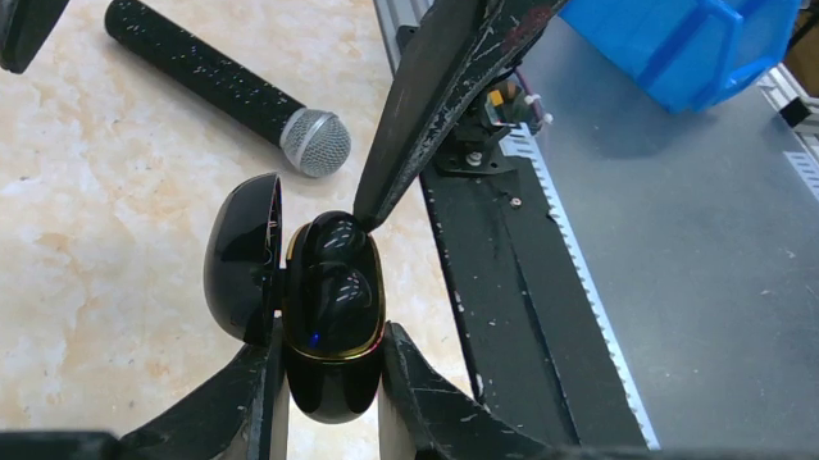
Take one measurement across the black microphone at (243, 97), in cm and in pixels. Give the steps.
Real size ~ 23.5 cm
Edges: (105, 15), (346, 159)
Apparent size = sqrt((346 - 105)**2 + (159 - 15)**2) = 281 px
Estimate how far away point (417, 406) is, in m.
0.087
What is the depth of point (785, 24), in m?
0.611
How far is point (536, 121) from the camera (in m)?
0.551
